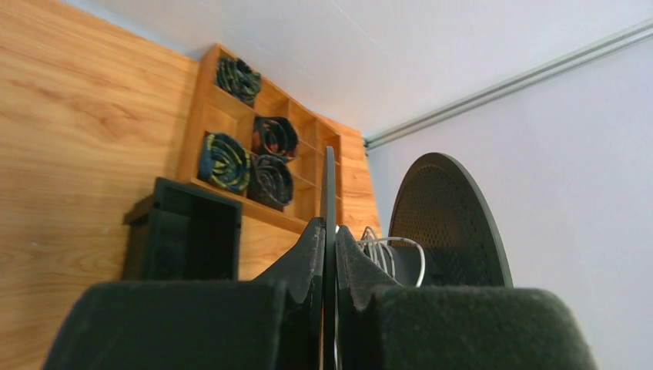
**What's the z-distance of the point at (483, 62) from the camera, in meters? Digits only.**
0.743

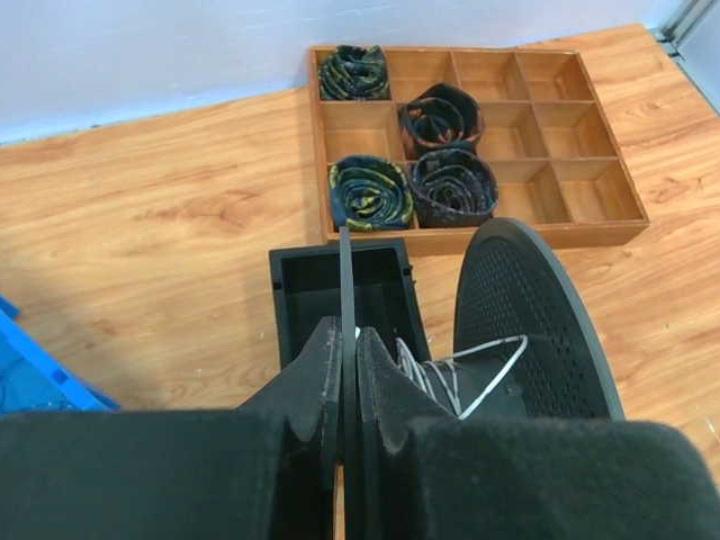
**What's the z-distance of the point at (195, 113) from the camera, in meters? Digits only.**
0.569

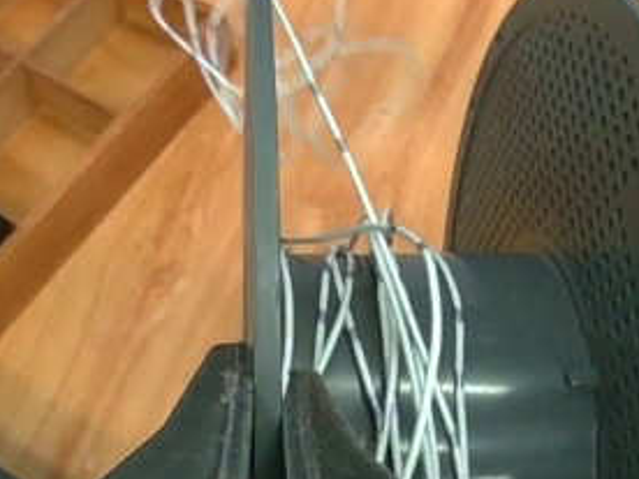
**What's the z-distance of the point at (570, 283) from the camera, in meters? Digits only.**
0.200

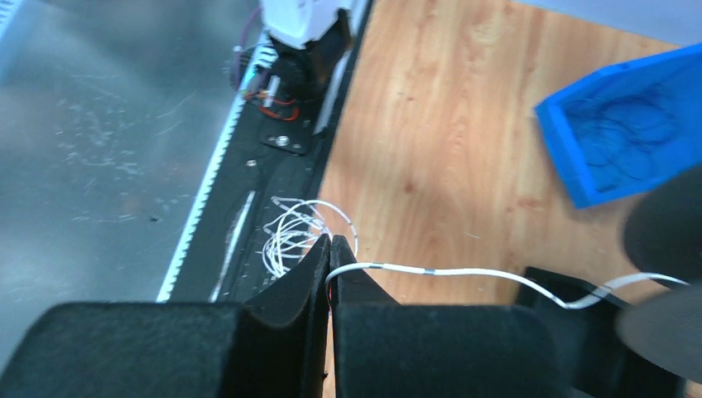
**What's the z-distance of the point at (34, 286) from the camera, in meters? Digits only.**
0.428

